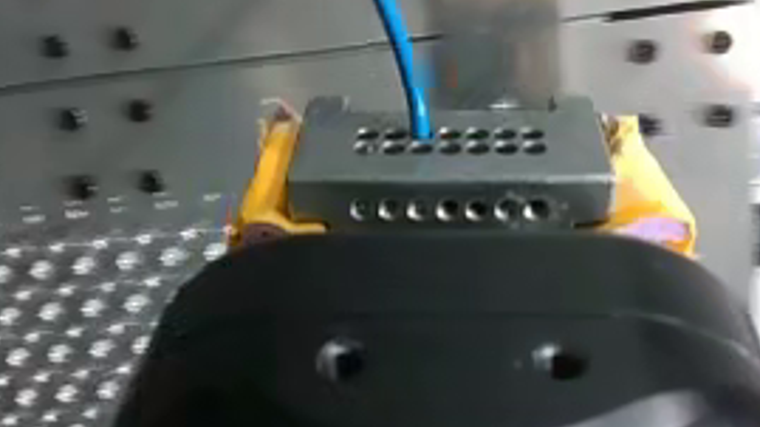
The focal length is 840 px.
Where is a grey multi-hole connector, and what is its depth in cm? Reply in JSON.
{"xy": [509, 171], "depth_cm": 11.3}
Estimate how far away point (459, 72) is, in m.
0.350
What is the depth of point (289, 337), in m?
0.076
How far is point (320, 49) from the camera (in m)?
0.353
